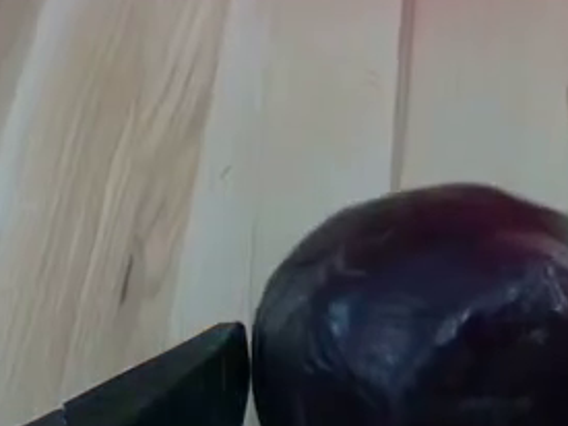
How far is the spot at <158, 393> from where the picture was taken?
~8.2cm.
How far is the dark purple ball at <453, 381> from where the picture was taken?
~8.1cm.
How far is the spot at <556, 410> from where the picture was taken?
~8.2cm.
